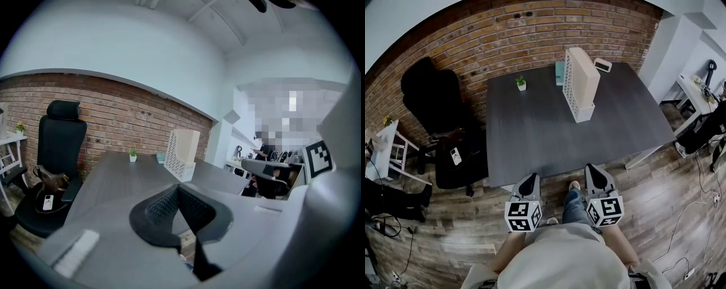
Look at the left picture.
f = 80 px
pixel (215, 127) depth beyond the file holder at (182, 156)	0.854 m
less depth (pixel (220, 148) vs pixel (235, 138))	pixel (220, 148)
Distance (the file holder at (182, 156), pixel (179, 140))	0.110 m
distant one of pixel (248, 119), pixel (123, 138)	pixel (248, 119)
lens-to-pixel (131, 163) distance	0.580 m
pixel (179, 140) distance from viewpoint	0.574 m
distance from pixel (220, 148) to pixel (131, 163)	1.333 m
